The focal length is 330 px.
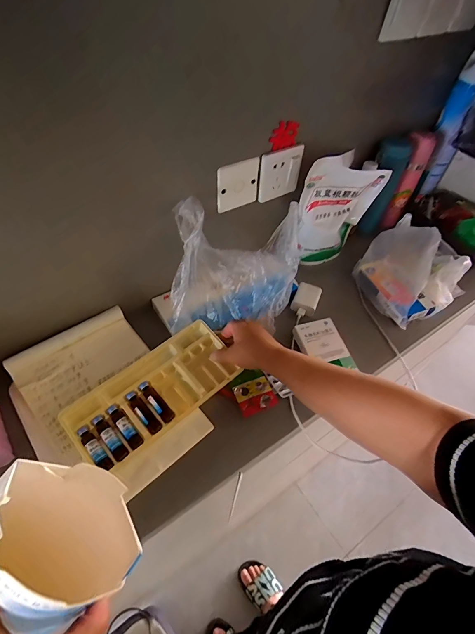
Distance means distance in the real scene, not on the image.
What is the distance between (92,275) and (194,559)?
1.049 metres

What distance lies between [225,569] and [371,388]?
1.071 meters

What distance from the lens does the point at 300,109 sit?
2.158ft

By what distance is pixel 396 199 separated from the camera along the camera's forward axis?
28.61 inches

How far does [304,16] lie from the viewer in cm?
52.0

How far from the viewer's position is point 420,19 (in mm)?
514

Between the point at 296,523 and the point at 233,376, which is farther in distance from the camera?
the point at 296,523

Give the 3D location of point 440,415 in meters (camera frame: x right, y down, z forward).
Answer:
(0.209, 0.101, 0.339)

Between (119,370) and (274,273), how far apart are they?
0.946ft

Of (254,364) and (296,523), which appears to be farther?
(296,523)

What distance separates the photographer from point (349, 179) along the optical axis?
1.922 feet

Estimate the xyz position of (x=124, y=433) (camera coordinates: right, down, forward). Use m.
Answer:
(-0.152, 0.157, 0.443)

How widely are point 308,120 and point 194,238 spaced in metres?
0.385

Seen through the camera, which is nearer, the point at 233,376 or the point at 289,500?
the point at 233,376

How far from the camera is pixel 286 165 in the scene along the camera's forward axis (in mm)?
559

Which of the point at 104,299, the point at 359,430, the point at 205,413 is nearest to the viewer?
the point at 359,430

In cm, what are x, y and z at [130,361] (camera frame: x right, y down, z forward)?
(-17.5, 7.3, 53.8)

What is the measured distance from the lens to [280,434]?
1.609 ft

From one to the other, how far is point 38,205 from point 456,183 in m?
0.798

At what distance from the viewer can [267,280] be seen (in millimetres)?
530

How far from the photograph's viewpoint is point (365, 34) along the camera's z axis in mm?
487

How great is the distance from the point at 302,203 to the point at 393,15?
28.7cm

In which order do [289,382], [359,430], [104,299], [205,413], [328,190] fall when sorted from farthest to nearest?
[328,190] → [104,299] → [205,413] → [289,382] → [359,430]
